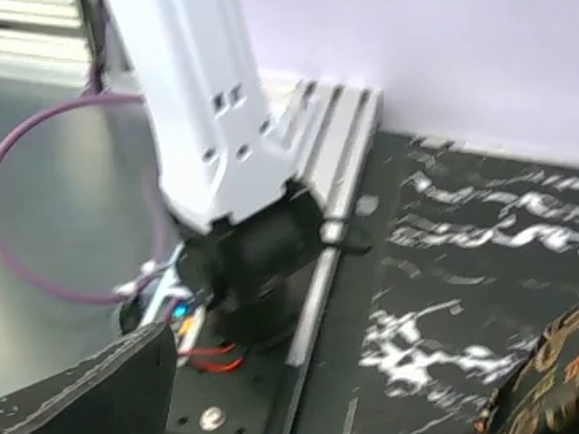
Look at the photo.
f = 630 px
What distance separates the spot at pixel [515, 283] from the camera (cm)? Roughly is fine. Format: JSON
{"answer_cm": 50}
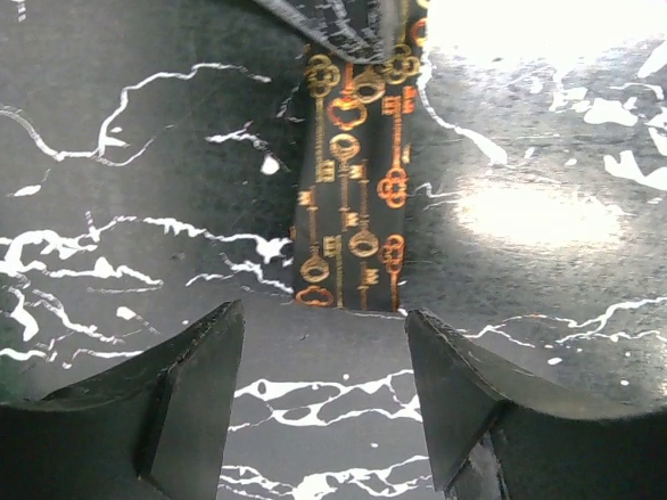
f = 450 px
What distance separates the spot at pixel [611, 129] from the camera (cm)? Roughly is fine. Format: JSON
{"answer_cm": 14}
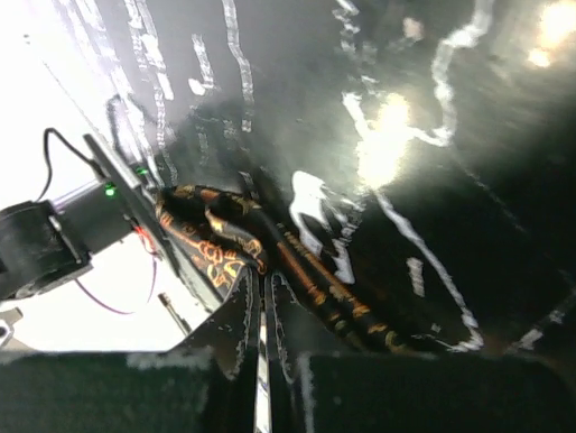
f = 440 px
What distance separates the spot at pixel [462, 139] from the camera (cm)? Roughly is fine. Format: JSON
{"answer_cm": 6}
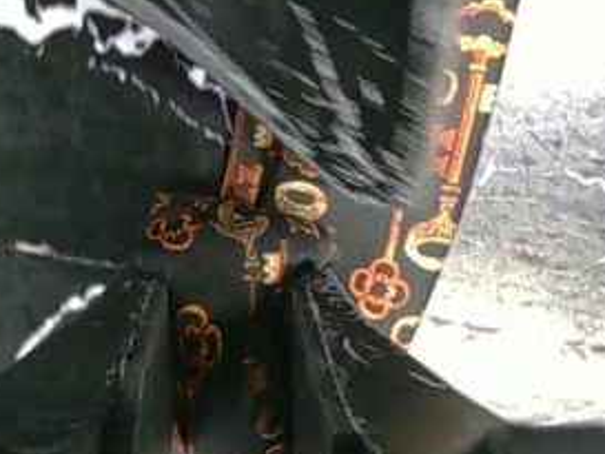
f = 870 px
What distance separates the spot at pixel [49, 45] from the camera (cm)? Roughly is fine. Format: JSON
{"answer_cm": 15}
